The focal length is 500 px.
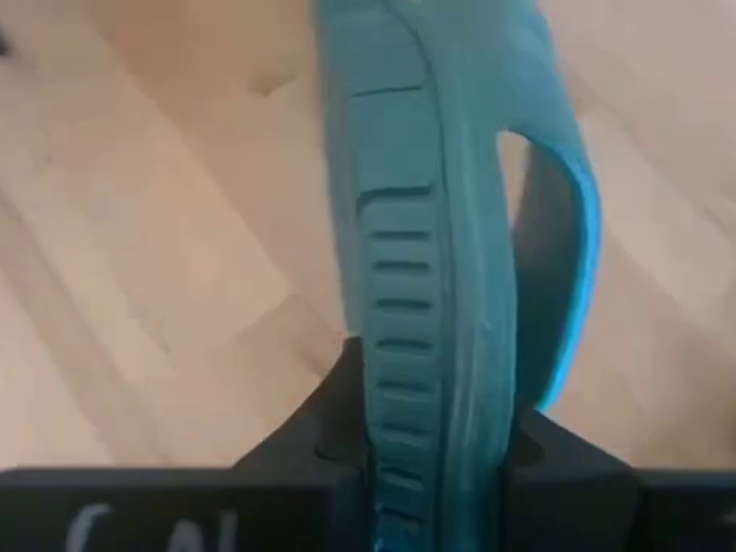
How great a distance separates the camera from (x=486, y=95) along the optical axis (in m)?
0.073

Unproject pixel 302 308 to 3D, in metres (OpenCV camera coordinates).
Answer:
(-0.034, 0.017, 0.259)

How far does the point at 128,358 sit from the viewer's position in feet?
0.846

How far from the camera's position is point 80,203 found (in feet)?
0.890

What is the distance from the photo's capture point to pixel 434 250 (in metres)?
0.066

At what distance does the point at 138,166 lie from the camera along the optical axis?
274mm

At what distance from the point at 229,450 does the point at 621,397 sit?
7.70 inches

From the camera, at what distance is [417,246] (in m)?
0.067

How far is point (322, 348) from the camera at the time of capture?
254 millimetres

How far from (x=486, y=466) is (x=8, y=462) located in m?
0.281

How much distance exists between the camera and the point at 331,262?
262 mm

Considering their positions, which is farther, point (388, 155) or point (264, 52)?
point (264, 52)

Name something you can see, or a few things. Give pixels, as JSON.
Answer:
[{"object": "strap", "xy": [568, 230]}]

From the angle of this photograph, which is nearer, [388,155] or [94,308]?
[388,155]

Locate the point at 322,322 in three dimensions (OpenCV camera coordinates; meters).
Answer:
(-0.023, 0.024, 0.256)

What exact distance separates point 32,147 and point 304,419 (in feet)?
0.960

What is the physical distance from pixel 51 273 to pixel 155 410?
95 mm
